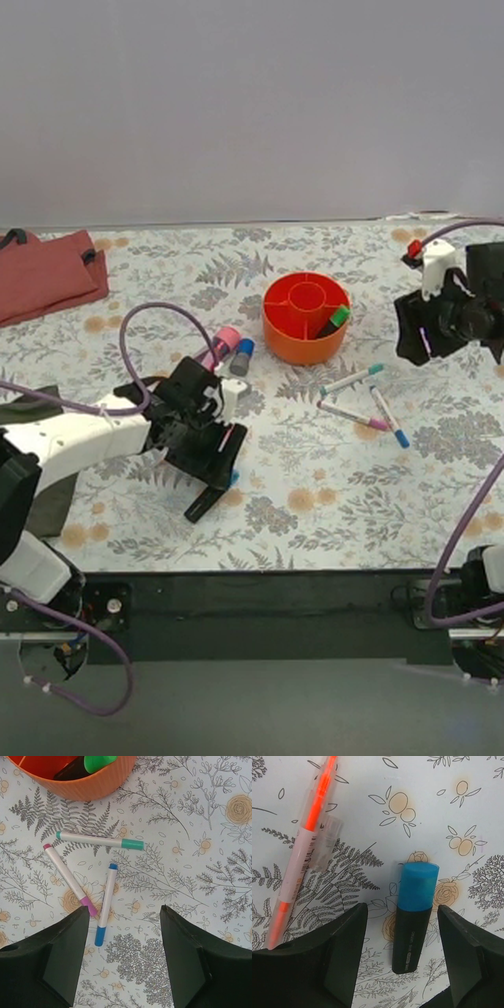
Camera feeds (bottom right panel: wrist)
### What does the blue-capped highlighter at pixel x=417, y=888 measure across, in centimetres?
About 2.5 cm.

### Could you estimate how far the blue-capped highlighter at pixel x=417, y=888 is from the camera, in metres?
About 0.141 m.

